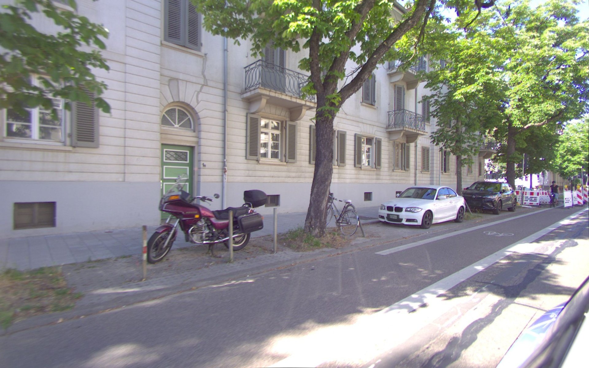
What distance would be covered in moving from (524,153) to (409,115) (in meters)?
8.69

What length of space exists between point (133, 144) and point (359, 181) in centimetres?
1097

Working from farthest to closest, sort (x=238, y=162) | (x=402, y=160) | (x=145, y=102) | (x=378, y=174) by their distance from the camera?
(x=402, y=160), (x=378, y=174), (x=238, y=162), (x=145, y=102)

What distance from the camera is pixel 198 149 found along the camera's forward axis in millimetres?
10193

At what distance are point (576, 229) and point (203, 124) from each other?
12.4 metres

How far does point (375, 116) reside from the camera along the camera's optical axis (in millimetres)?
16813

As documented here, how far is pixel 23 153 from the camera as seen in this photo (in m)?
6.95

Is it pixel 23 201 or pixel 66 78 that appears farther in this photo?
pixel 23 201

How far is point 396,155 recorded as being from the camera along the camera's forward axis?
18.6 meters

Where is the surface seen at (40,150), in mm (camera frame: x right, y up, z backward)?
(-5862, 681, -7129)

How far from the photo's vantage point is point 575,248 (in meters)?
6.85

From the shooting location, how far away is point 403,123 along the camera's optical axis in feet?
60.3

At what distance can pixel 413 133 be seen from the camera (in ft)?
61.9

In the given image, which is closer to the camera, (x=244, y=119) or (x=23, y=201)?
(x=23, y=201)

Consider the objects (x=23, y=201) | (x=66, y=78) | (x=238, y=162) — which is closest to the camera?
(x=66, y=78)

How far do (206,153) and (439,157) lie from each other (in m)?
17.8

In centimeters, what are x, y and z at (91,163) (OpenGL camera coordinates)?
(-512, 42, -784)

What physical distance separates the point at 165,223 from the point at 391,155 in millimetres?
15106

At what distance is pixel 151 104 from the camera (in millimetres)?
8817

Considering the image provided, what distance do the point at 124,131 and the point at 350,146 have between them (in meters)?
10.3

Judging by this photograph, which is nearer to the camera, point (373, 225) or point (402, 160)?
point (373, 225)

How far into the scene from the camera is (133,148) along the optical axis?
847cm

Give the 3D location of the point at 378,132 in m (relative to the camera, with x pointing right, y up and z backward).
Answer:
(4.93, 2.61, -17.07)
